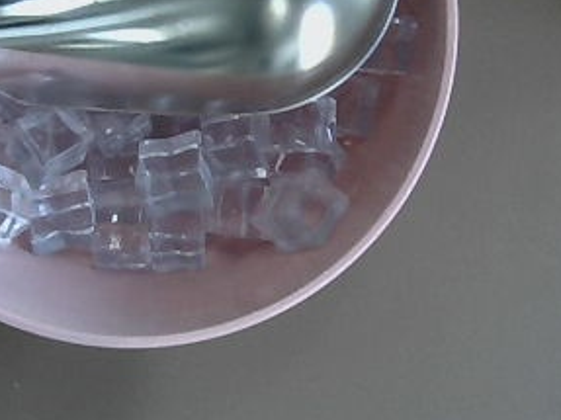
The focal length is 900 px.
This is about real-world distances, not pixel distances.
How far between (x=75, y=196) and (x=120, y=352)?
9.2 cm

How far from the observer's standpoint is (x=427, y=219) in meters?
0.386

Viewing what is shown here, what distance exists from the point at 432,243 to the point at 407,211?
0.059 ft

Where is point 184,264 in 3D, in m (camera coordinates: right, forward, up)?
(-0.034, 0.319, -0.019)

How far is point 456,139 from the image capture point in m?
0.384

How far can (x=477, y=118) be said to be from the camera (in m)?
0.383

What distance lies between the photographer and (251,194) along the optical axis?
0.322 metres

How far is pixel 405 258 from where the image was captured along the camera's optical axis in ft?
1.271

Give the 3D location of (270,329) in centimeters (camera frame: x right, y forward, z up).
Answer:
(-0.4, 38.5, -5.0)

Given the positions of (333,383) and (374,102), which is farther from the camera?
(333,383)

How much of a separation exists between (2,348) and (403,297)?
17.0 centimetres

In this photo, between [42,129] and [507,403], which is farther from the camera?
[507,403]

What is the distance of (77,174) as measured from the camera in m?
0.318

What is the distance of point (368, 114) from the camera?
316 millimetres

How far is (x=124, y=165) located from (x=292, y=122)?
6.2cm

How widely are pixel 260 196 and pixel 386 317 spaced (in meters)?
0.100

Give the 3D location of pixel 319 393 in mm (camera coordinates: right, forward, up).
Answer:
(17, 392, -78)

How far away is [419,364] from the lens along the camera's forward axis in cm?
39.3

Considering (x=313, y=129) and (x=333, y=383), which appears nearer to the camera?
(x=313, y=129)

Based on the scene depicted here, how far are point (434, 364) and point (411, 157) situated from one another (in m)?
0.129

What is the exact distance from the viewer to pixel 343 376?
0.392 m
